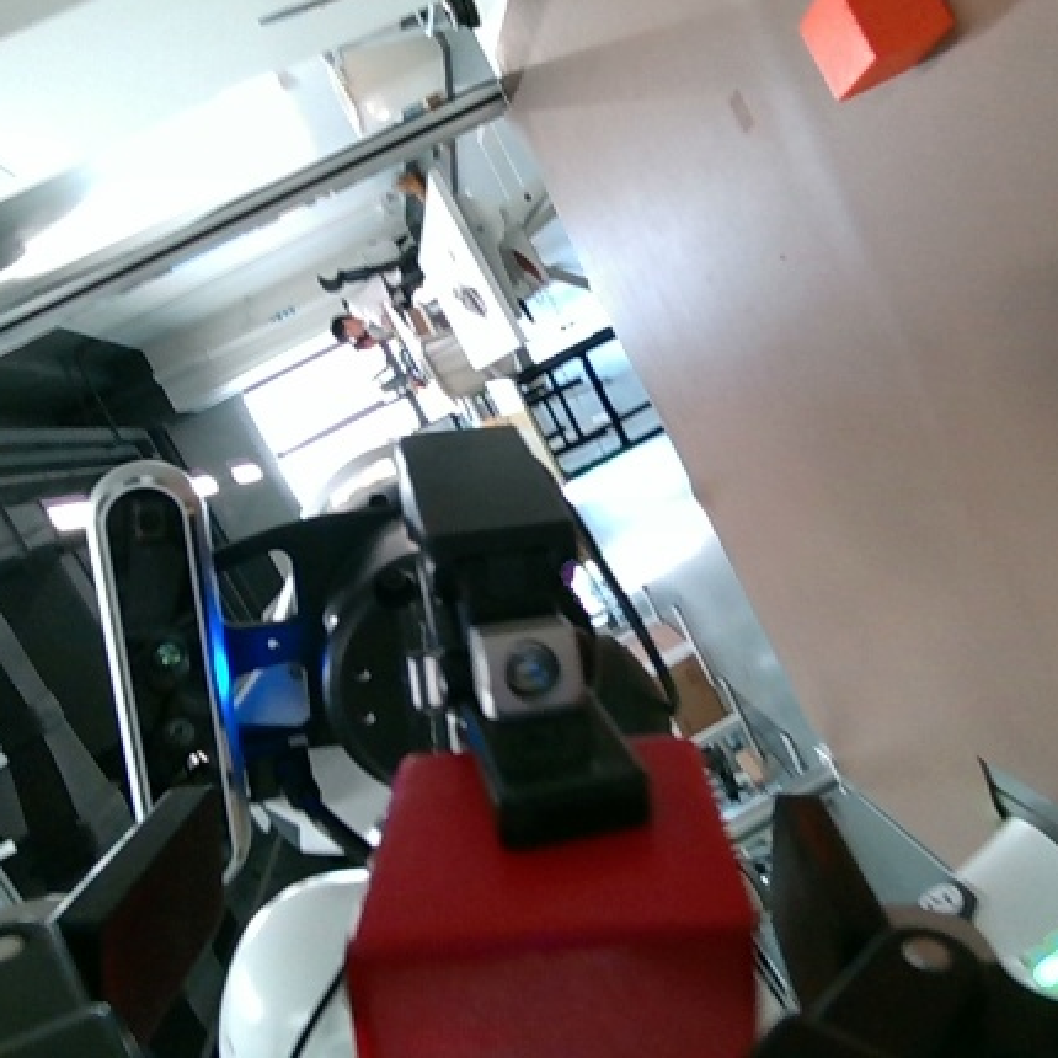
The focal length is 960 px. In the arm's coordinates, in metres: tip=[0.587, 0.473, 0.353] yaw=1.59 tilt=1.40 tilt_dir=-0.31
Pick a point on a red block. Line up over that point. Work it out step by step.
Red block: at (552, 911)
Going straight down, the gripper lands at: (606, 760)
Gap right in the picture ≈ 0.013 m, after correcting for the viewing angle (in raw pixels, the point is left of the landing spot)
Gap up in the picture ≈ 0.024 m, after correcting for the viewing angle (in raw pixels, the point is below the landing spot)
Picture right, in the arm's axes = (cos(yaw), sin(yaw)) = (cos(1.59), sin(1.59)) = (-0.019, 1.000)
Picture up, in the arm's axes = (-sin(yaw), cos(yaw)) = (-1.000, -0.019)
Move = gap right * picture right + gap up * picture up = 0.013 * (-0.019, 1.000) + 0.024 * (-1.000, -0.019) = (-0.024, 0.013) m
New position = tip + move = (0.587, 0.473) + (-0.024, 0.013) = (0.563, 0.486) m
Distance to move = sqrt((-0.024)^2 + 0.013^2) = 0.027 m
Lined up before the move (within 0.02 m)? 0.027 >= 0.02, so no
